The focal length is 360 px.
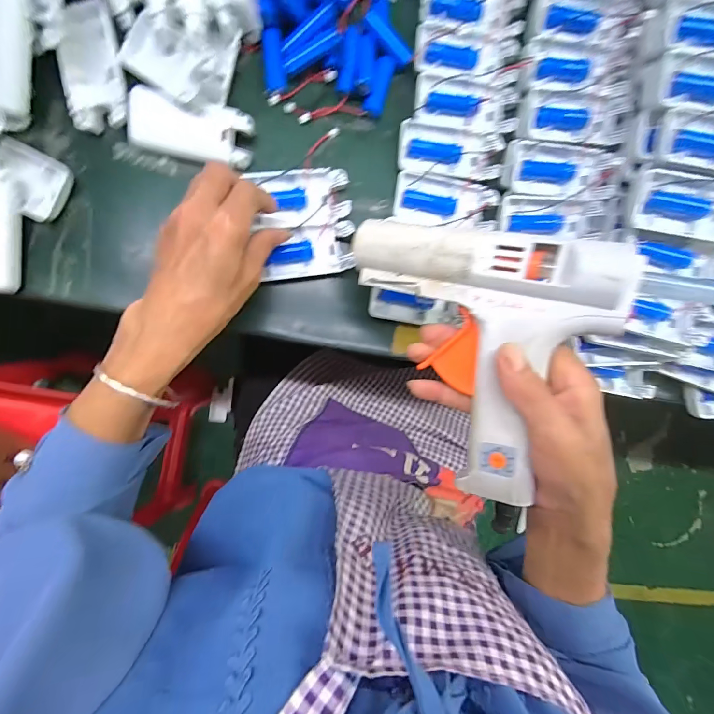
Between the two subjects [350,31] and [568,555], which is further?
[350,31]

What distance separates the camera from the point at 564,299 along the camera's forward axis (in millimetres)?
196

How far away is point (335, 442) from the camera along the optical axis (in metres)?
0.458

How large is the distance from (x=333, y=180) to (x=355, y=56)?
0.108 metres

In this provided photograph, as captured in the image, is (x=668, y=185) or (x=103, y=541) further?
(x=668, y=185)

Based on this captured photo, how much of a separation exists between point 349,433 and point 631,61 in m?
0.481

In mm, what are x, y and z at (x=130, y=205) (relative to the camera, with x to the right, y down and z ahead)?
(-213, -143, 338)

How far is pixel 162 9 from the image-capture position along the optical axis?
0.266 meters

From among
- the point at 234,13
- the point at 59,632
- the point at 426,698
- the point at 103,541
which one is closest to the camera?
the point at 426,698

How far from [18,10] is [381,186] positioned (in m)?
0.280

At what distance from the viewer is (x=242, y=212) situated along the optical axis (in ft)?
0.773

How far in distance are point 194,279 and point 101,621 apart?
7.90 inches

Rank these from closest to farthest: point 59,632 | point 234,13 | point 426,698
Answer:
point 426,698 → point 59,632 → point 234,13

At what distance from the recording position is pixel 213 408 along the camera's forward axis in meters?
1.010

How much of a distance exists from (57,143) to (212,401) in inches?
30.91

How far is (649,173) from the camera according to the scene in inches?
11.20

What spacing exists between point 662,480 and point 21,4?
1699 mm

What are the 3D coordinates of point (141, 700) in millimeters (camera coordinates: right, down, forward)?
(-103, 164, 171)

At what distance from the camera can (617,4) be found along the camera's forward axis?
322mm

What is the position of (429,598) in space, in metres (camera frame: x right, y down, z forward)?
(0.045, 0.150, 0.222)

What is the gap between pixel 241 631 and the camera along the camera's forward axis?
196 mm

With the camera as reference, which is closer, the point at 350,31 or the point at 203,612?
the point at 203,612

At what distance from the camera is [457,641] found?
7.91 inches
